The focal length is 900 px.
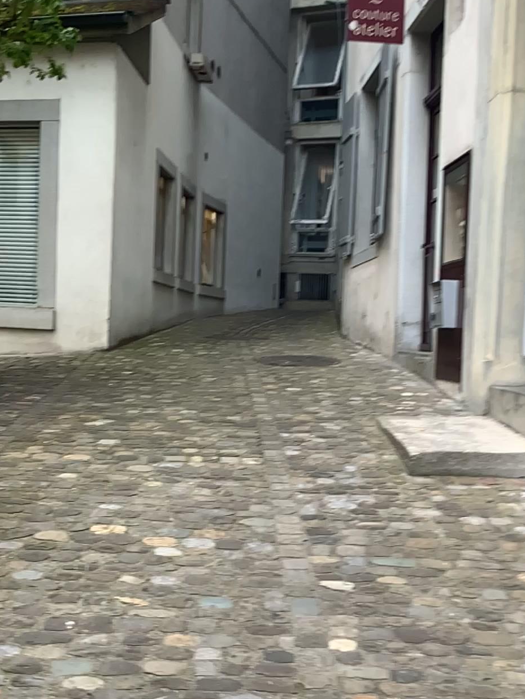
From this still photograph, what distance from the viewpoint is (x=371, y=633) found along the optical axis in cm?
264

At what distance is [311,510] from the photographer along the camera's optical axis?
364 centimetres

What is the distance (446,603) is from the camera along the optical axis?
9.37 feet

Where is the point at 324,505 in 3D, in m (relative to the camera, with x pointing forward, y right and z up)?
(3.69, 0.25, -0.64)

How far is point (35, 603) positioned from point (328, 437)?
2.25 metres

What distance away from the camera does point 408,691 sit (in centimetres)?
232

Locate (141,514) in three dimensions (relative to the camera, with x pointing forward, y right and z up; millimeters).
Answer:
(3492, -463, -636)

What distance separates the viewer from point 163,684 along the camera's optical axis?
2.33 meters

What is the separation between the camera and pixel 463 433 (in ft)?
14.6

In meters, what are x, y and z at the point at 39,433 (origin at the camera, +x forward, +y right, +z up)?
(4.54, -1.10, -0.42)

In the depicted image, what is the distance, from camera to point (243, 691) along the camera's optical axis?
90.3 inches

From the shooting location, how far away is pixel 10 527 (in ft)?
10.8

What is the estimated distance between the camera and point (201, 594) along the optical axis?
284 cm
